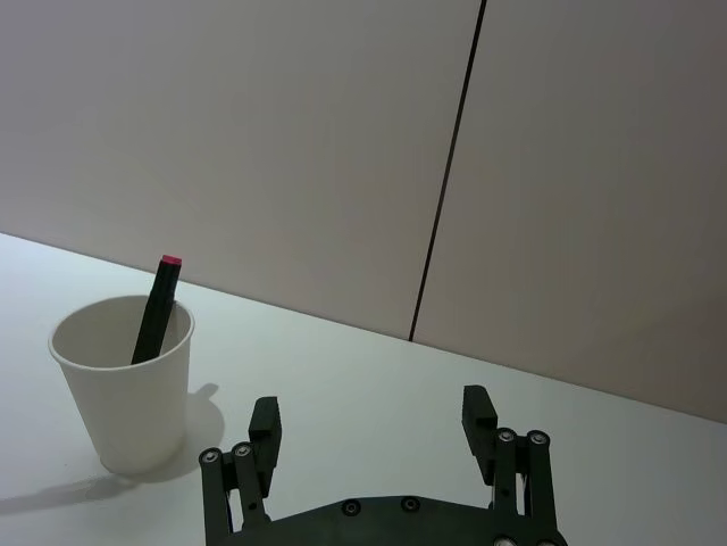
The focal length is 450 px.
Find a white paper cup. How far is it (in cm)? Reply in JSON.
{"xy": [130, 404], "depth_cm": 29.2}
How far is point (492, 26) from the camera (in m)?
0.364
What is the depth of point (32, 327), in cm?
46.8
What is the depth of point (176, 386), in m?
0.313
